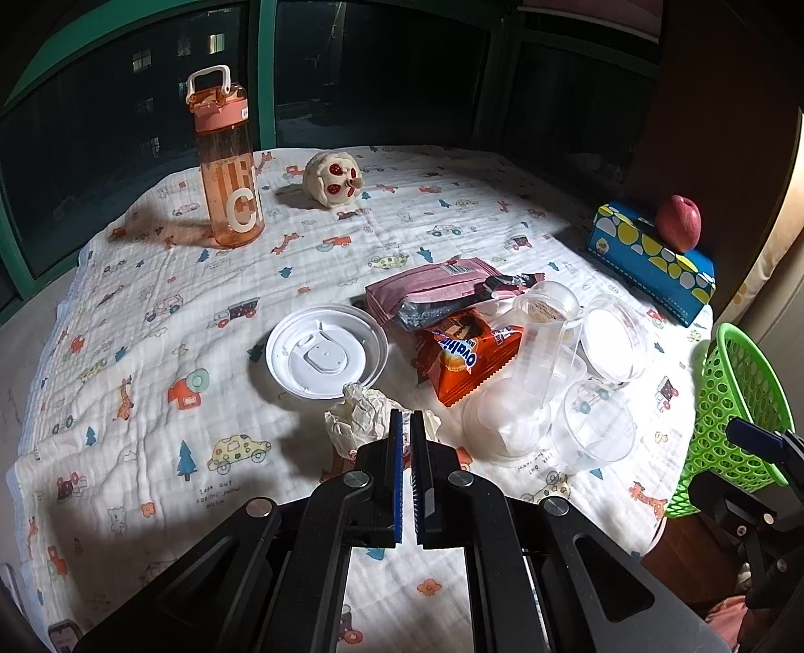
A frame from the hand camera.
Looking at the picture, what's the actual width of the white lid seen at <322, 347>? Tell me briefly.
0.098 m or so.

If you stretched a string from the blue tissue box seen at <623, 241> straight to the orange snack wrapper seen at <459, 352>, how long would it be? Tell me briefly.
0.369 m or so.

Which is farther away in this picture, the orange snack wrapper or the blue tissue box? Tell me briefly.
The blue tissue box.

